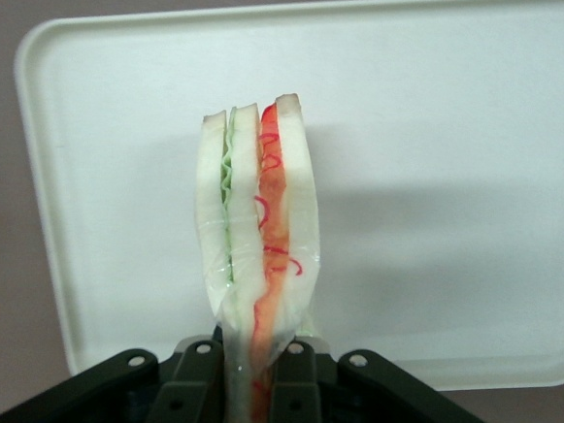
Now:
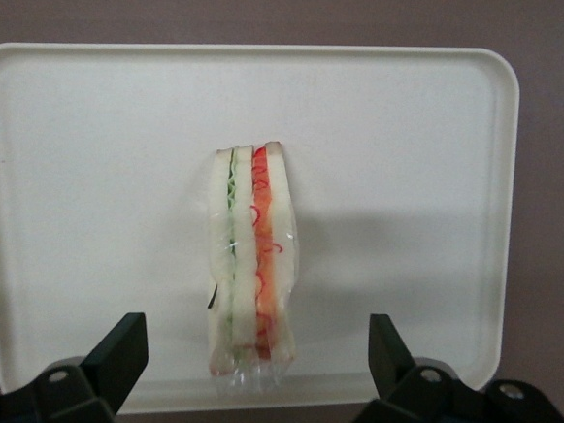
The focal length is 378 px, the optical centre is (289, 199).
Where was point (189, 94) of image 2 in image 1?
[246, 63]
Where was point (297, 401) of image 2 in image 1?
hidden
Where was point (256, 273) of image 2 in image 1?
moved
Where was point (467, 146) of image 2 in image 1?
[562, 106]
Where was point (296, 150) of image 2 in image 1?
[364, 120]
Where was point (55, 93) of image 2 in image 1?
[107, 71]
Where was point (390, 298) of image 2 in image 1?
[470, 279]
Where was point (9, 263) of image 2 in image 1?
[72, 250]
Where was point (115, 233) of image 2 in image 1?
[174, 216]
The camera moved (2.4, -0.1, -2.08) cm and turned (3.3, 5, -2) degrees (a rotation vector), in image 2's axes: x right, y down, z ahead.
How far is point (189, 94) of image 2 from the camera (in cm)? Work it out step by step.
Same point in image 1: (246, 63)
Lens distortion: small
Corrected for the turn = (246, 63) rotated by (-3.3, -5, 2) degrees = (218, 84)
Parallax in x = 218 - 189 = 29 px
Pixels from centre = 218 - 289 = -71 px
Depth = (focal length × move right - pixels from centre × move ahead) / parallax = (378 × 2.4 - (-71) × (-2.08)) / 29 = (907.2 - 147.68) / 29 = 759.52 / 29 = 26.2 cm
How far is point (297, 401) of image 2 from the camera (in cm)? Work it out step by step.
Same point in image 1: hidden, so can't triangulate
Depth by eye ≈ 29.9 cm
